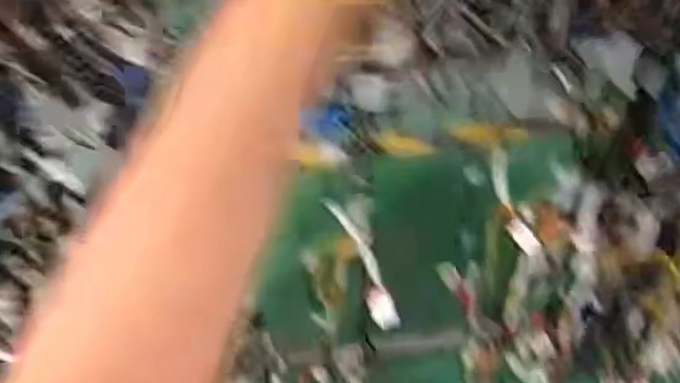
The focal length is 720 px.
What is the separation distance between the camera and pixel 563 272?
2.140ft

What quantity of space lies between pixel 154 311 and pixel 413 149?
992 millimetres

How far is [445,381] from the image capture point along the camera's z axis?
1080 mm

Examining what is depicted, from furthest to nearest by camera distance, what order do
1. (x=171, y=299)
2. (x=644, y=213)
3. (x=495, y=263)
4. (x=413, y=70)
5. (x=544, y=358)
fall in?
(x=413, y=70) > (x=544, y=358) > (x=495, y=263) > (x=644, y=213) > (x=171, y=299)

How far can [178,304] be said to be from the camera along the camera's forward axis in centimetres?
28.3

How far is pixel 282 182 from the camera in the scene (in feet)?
1.02

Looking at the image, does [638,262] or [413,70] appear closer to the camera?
[638,262]

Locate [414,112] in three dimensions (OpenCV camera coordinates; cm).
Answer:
(12.6, -13.3, 121.8)

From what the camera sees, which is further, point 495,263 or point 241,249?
point 495,263

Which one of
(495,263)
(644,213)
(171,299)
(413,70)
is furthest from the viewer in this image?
(413,70)

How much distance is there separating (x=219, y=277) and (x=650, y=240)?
422 mm

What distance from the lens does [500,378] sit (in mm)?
1046

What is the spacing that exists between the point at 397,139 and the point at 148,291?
1000 millimetres

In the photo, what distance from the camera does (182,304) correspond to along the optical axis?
0.933 ft

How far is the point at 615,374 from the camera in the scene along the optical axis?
34.52 inches

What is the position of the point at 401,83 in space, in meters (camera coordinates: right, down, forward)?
(0.104, -0.184, 1.220)

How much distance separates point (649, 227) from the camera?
22.98 inches

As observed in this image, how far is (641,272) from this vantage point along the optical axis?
0.61 metres

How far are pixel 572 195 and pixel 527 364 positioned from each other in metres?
0.37

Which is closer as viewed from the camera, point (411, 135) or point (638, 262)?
point (638, 262)

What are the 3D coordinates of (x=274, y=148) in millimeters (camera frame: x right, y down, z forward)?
(-27, -18, 300)

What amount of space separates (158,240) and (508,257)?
512 mm
